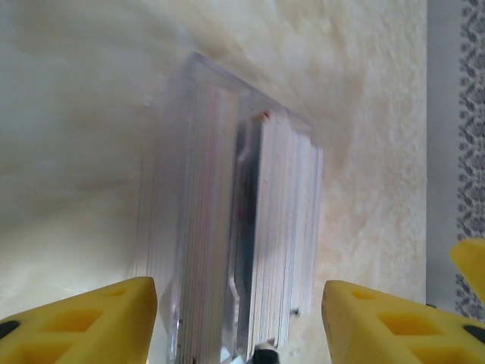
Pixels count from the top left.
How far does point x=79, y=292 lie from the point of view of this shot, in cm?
12.5 cm
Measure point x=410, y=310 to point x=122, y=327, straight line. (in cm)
6.8 cm
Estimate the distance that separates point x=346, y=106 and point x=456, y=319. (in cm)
26.0 cm
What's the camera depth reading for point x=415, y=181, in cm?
49.1 cm
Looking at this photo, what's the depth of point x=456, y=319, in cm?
6.6 cm
